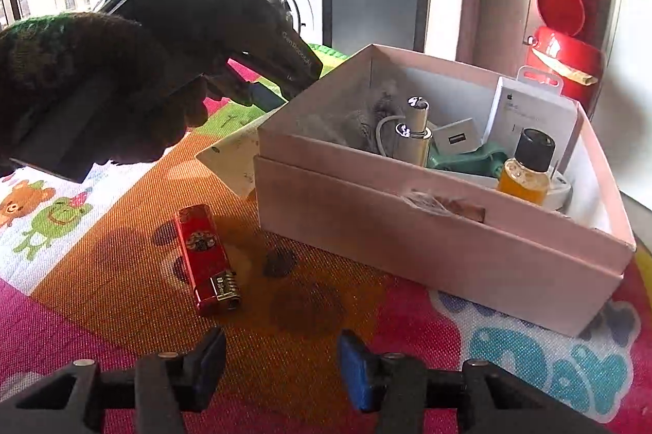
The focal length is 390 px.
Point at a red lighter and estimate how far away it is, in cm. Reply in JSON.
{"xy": [206, 260], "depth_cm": 20.3}
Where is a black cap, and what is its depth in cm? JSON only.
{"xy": [534, 148], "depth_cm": 15.6}
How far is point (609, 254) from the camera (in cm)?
12.3
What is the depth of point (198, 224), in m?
0.223
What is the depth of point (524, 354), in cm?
15.9
